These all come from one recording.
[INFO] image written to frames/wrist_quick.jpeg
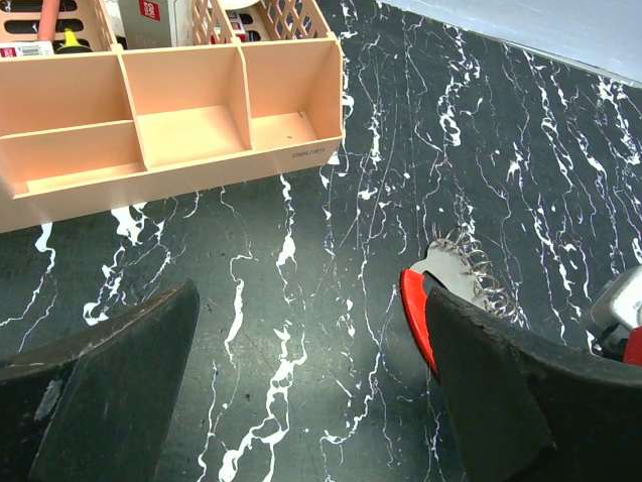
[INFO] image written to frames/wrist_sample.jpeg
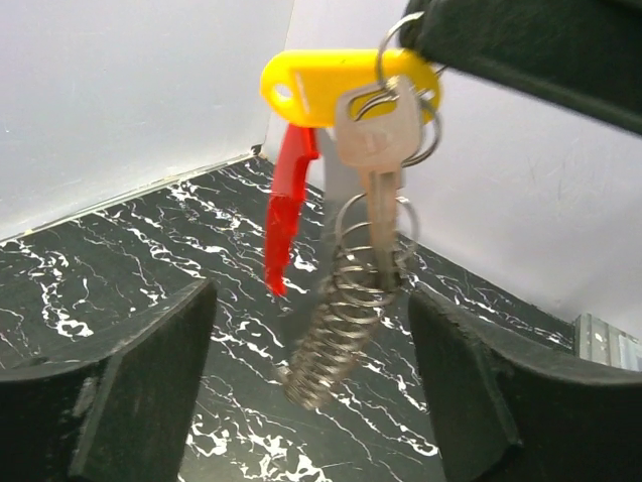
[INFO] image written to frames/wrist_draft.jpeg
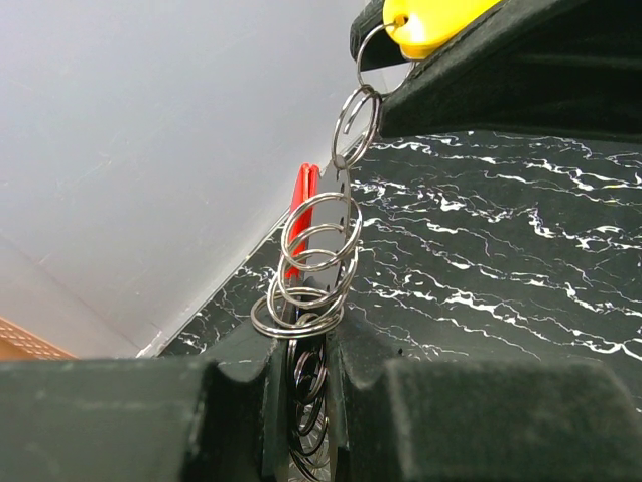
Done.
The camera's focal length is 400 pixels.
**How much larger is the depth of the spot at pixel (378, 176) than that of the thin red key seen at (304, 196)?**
63.3 centimeters

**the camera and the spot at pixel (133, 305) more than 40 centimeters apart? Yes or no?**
yes

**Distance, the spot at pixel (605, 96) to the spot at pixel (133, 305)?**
68.6 centimeters

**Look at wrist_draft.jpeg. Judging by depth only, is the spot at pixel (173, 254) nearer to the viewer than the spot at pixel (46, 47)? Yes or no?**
no

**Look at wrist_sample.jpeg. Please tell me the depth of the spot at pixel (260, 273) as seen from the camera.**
57.5 centimeters

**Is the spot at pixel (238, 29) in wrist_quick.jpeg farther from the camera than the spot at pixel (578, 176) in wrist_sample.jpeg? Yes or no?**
no

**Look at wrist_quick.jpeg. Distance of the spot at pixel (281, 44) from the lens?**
29.5 centimeters

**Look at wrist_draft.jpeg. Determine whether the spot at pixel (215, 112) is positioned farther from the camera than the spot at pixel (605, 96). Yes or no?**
yes

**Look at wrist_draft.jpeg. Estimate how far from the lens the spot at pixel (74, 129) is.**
53.7 centimeters

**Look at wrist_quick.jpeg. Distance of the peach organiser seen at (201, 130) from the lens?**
31.4 centimeters

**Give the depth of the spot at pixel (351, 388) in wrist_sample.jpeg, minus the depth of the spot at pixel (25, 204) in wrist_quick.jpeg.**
20.7 centimeters

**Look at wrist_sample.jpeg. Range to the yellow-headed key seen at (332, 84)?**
9.7 centimeters

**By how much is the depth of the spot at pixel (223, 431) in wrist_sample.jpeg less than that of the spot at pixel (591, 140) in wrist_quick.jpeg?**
15.0 centimeters

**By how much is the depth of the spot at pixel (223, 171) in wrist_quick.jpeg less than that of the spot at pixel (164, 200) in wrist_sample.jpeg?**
34.7 centimeters

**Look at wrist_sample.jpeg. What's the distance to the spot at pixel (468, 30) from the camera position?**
8.0 centimeters

